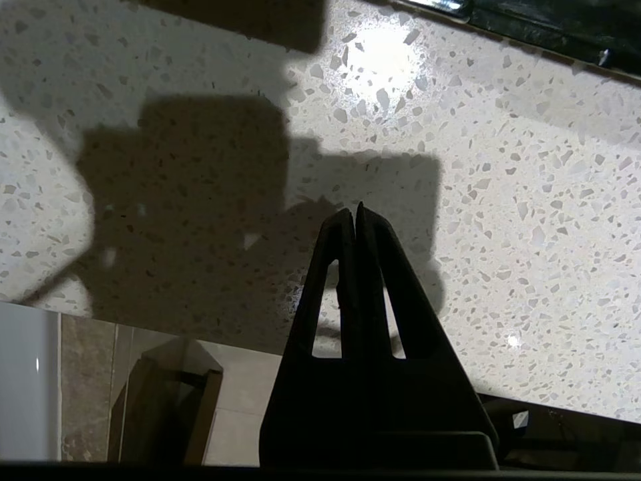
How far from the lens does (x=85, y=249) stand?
16.8 centimetres

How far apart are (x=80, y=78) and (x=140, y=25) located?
0.089 feet

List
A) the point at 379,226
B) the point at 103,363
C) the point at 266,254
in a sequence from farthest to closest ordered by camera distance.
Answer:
the point at 103,363, the point at 266,254, the point at 379,226

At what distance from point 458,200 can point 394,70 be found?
54 mm

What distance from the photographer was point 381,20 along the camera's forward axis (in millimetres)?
137

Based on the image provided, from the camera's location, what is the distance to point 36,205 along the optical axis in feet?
0.52

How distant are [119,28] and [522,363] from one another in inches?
8.22

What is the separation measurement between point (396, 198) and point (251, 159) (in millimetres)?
55

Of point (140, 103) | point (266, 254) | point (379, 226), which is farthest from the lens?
point (266, 254)

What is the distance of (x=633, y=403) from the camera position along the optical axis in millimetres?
211

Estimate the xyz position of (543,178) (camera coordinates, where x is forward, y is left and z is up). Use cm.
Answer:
(16.1, -8.3, 2.3)

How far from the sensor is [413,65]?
143mm

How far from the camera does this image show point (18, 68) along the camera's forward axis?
0.14 metres

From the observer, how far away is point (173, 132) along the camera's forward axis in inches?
5.88

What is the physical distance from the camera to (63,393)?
532 mm

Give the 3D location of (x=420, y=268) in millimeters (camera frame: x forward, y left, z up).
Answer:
(176, -40, -11)

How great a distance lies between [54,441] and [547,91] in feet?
2.19

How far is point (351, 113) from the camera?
149 mm

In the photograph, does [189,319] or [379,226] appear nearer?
[379,226]

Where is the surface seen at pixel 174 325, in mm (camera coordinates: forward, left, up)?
(184, 63, -36)

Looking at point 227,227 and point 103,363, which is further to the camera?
point 103,363

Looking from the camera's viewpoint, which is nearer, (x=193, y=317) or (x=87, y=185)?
(x=87, y=185)

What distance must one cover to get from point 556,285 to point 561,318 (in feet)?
0.06
